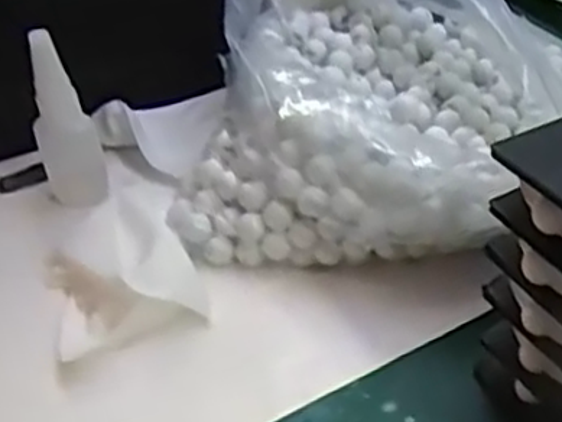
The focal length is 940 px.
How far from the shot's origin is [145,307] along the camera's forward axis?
469 mm

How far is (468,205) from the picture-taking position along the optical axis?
0.463m

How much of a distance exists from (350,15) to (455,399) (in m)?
0.274

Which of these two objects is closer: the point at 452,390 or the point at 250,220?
the point at 452,390

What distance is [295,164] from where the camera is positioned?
0.493 m

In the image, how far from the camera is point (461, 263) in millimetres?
494

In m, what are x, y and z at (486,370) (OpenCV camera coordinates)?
(0.099, 0.077, 0.443)

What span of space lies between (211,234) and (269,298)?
46 mm

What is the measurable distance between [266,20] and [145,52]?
0.315ft

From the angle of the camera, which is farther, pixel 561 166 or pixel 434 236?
pixel 434 236

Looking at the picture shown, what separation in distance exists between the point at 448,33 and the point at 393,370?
24.8 cm

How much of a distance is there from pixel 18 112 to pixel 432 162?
226mm

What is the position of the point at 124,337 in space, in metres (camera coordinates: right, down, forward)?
(-0.075, 0.062, 0.477)

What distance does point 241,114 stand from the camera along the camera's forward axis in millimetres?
522

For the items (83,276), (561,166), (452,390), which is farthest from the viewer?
(83,276)

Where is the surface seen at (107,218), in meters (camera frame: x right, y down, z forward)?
(-0.088, 0.004, 0.509)

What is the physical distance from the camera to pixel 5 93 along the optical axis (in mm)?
522

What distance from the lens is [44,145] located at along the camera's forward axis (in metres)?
0.555

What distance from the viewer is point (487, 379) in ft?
1.446

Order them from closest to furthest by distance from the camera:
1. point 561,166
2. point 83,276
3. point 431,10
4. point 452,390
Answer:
point 561,166
point 452,390
point 83,276
point 431,10

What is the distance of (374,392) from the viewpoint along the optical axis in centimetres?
44.3

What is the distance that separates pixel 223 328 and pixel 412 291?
0.101m

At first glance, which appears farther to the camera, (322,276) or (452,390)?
(322,276)
